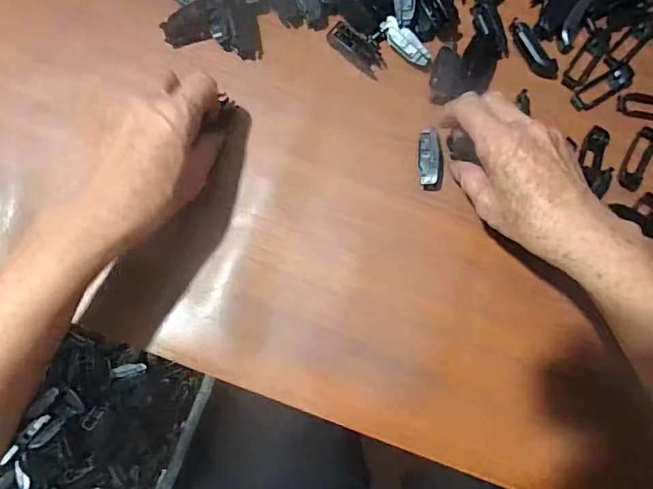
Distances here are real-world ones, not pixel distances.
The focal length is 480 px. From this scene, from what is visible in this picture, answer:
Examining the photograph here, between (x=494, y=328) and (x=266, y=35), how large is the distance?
0.987ft

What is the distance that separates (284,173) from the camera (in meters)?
0.380

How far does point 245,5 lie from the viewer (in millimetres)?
383

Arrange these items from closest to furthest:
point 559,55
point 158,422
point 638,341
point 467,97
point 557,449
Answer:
point 638,341, point 467,97, point 557,449, point 559,55, point 158,422

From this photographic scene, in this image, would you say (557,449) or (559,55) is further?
(559,55)

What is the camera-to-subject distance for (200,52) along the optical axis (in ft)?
1.274

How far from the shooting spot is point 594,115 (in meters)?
0.395

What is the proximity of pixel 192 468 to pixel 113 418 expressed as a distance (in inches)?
6.75

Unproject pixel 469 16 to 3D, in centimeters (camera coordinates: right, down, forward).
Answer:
(12.4, -19.8, 40.6)

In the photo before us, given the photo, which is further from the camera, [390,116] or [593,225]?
[390,116]

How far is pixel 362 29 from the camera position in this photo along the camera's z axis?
1.290 ft

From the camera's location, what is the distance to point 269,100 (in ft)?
1.290

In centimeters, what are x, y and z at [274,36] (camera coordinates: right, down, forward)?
(-4.3, -17.3, 39.9)

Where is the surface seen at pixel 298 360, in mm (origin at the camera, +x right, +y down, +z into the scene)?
(-21, 87, 358)

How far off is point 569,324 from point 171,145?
0.316 metres

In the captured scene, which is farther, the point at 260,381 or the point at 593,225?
the point at 260,381

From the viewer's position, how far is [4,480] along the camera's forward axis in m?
0.708

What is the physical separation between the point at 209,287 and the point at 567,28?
0.364 m

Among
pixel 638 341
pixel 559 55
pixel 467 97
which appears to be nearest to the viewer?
pixel 638 341

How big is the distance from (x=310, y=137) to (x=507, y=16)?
0.682ft

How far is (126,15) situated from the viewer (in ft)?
1.281

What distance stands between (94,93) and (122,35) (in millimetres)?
53

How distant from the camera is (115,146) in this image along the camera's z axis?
30.2 cm
